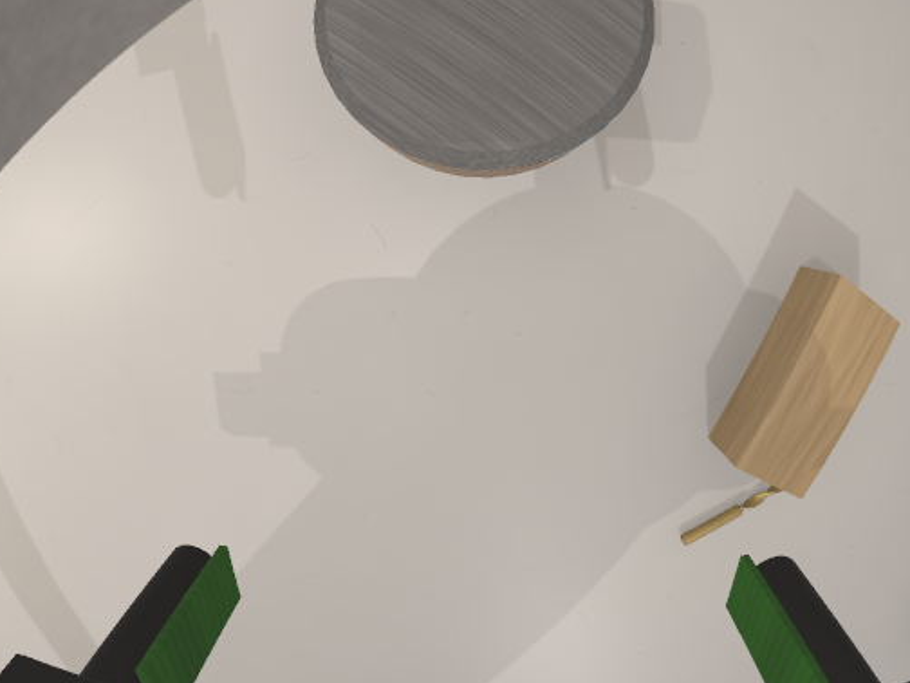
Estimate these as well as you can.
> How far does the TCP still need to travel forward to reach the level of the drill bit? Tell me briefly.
The drill bit: 7.5 cm.
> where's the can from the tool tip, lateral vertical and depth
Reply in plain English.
To get to the can: 0.0 cm right, 10.9 cm up and 4.6 cm forward.
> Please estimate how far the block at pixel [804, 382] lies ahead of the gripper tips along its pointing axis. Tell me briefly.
5.7 cm.
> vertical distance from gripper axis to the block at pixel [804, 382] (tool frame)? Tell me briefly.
Approximately 2.4 cm up.
